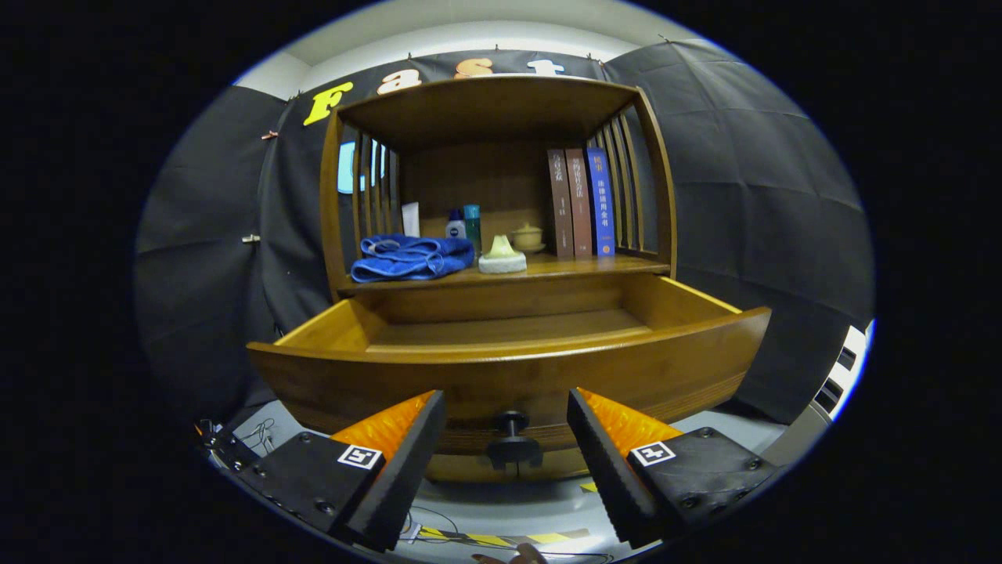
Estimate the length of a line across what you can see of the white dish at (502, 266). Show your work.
True span ≈ 7.2 cm
Edge pixels: (477, 266), (525, 261)
Span in pixels = √((525 − 477)² + (266 − 261)²) = 48 px
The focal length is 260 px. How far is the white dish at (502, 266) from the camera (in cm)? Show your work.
Distance from the camera = focal length × true span ÷ span in pixels = 260 × 7.2 ÷ 48 = 39.0 cm
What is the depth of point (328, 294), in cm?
99.8
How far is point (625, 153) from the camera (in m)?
0.43
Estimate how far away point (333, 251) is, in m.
0.33
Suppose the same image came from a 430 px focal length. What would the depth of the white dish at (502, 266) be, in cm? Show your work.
Distance from the camera = focal length × true span ÷ span in pixels = 430 × 7.2 ÷ 48 = 64.5 cm
